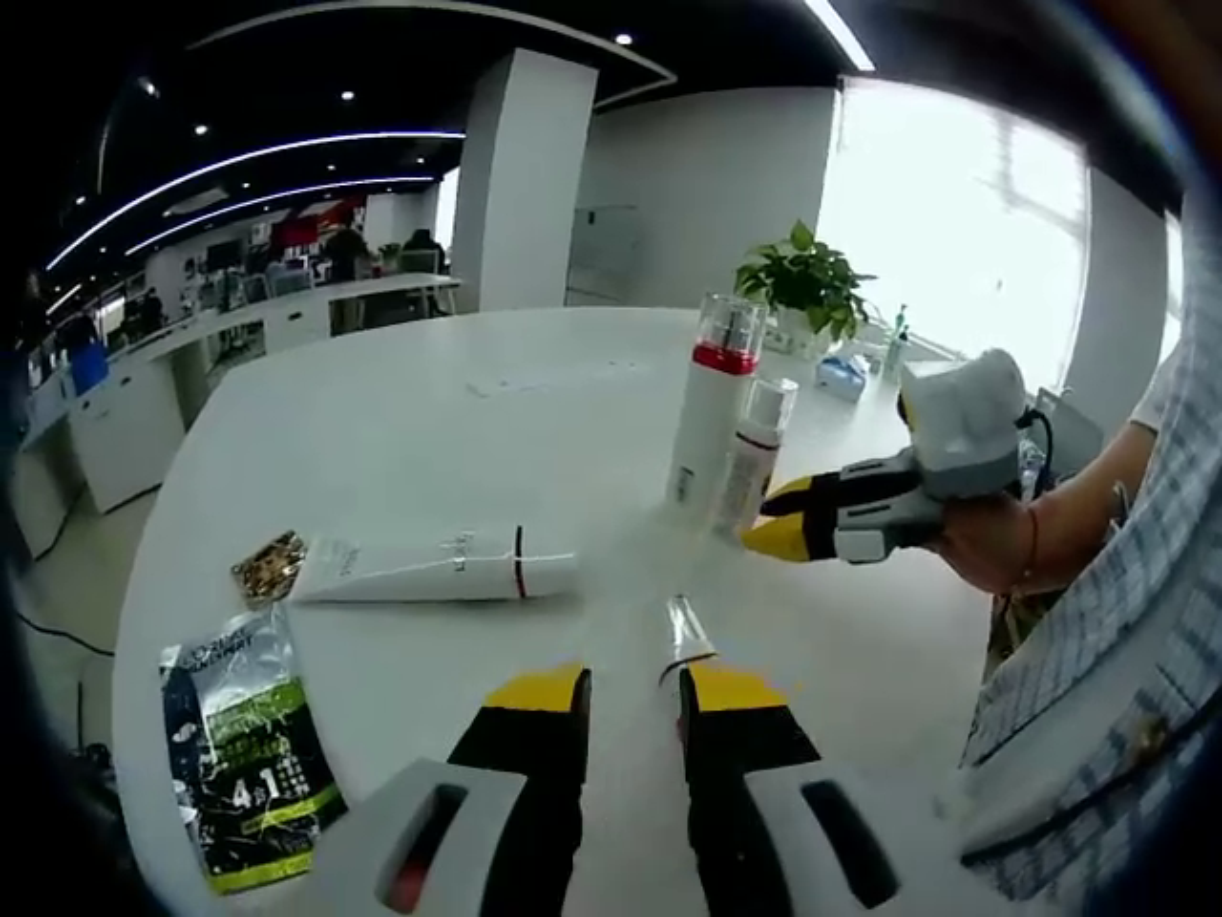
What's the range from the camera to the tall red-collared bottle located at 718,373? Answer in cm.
24.5 centimetres or so.
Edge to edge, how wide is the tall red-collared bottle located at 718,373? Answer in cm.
3.8 centimetres wide.
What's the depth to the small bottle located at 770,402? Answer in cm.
The camera is 23.6 centimetres from the small bottle located at 770,402.
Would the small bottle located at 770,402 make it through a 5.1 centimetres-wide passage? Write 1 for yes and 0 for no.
1
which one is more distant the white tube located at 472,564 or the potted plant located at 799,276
The potted plant is the farther one.
